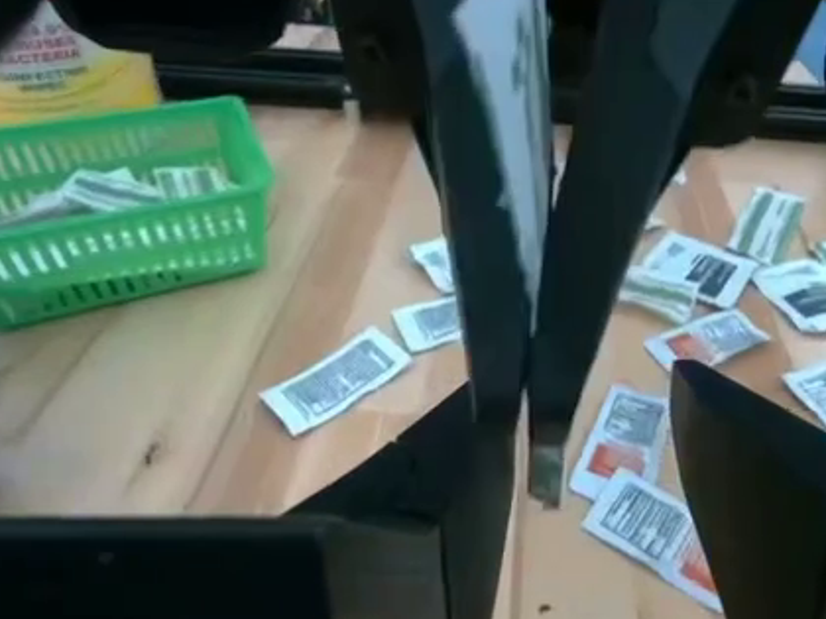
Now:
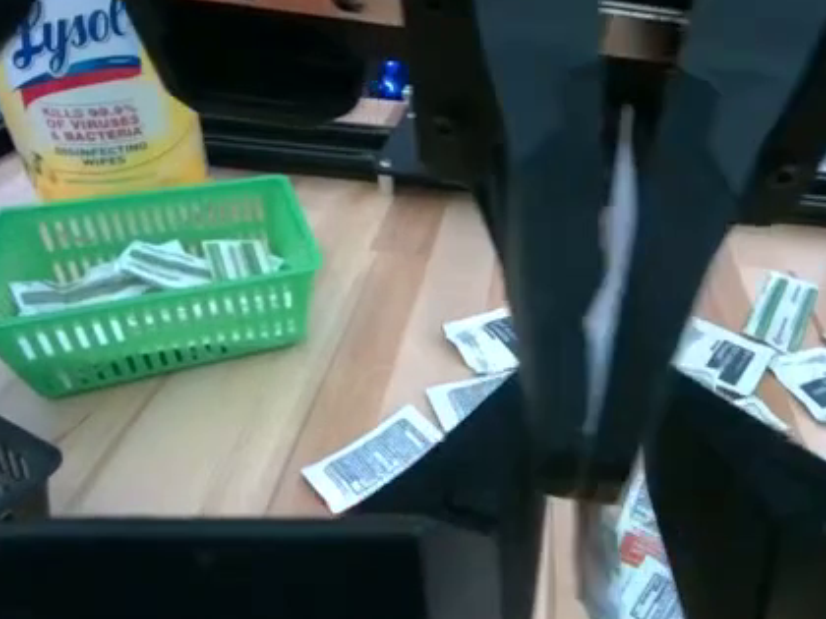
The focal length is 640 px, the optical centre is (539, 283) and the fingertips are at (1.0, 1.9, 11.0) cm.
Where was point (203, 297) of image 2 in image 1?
[148, 220]
